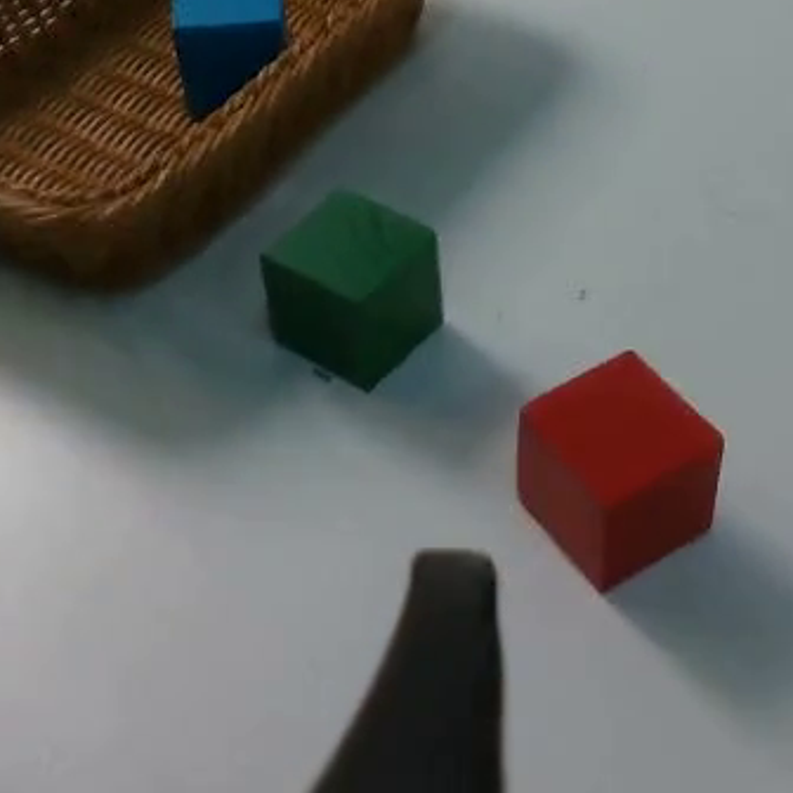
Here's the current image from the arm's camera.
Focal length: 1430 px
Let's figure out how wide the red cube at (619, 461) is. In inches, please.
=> About 2.6 inches.
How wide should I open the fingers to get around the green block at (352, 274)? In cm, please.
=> Approximately 7.2 centimeters.
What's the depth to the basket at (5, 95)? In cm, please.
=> I'd say 69.0 centimeters.
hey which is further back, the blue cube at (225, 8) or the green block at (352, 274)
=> The blue cube lies farther out.
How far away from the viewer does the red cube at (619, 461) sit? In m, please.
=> Close to 0.460 meters.
